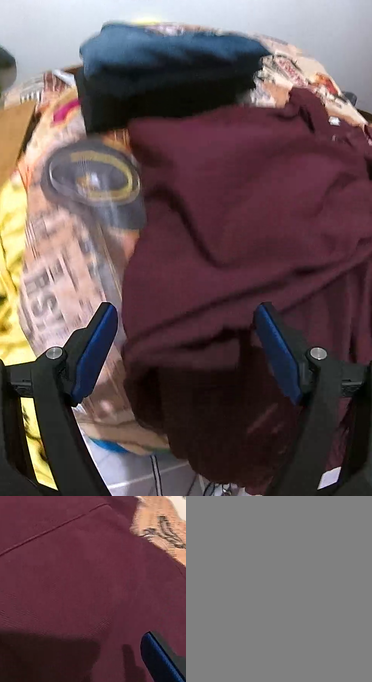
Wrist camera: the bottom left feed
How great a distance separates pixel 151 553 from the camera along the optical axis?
0.216 meters

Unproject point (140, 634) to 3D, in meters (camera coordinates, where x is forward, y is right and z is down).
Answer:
(0.149, 0.034, 0.032)

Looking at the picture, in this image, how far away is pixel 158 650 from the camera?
99 mm

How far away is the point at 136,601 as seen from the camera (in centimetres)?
16.3

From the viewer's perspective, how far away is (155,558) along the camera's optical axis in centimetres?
21.2

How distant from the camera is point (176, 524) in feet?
1.046

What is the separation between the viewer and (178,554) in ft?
0.845

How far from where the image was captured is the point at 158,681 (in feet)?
0.314

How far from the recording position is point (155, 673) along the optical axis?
0.329 feet

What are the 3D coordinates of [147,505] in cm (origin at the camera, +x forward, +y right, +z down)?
(29.5, 8.5, -11.9)

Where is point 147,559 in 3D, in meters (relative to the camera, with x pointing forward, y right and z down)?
(0.206, 0.054, -0.027)

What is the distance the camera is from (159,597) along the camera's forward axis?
182mm
